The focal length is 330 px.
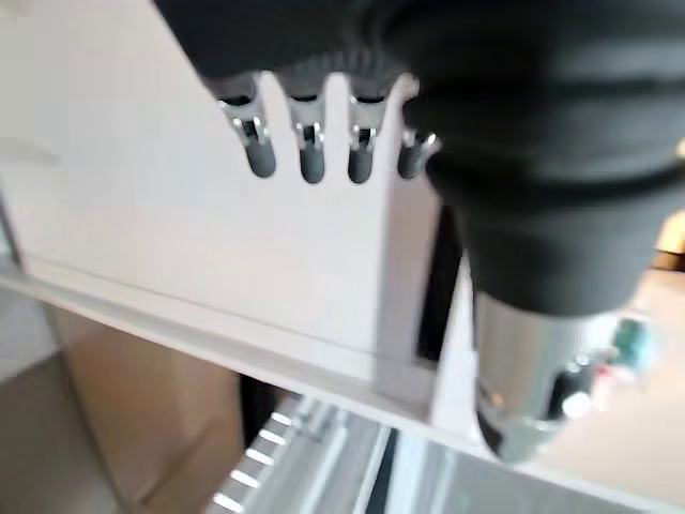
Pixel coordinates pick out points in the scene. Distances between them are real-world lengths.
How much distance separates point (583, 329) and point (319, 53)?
72 millimetres

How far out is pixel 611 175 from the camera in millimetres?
48

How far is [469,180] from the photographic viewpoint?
59 millimetres

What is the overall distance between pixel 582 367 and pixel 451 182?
0.148 ft

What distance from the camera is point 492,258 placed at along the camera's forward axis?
0.208 ft

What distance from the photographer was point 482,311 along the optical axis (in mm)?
73

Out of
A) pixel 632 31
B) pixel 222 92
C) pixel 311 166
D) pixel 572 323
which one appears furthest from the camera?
pixel 311 166

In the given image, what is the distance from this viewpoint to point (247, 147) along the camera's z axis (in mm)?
150

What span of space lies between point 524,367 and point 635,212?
1.40 inches

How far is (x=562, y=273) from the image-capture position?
0.056 metres

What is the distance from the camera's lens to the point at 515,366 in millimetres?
71

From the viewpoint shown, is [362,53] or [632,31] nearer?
[632,31]

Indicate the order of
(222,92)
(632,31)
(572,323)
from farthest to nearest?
(222,92) > (572,323) > (632,31)

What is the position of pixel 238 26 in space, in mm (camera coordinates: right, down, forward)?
(-21, -48, 64)

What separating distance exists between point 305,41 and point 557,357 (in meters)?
0.078

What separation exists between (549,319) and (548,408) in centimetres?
2.4

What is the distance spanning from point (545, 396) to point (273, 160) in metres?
0.152

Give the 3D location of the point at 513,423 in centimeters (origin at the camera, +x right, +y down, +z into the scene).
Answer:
(3.8, 3.4, 7.8)

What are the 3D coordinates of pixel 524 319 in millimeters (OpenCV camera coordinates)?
(34, 8, 65)

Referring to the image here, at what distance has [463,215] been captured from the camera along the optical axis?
64 millimetres

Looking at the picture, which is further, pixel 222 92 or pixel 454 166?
pixel 222 92

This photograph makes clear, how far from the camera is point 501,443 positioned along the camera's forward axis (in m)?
0.083
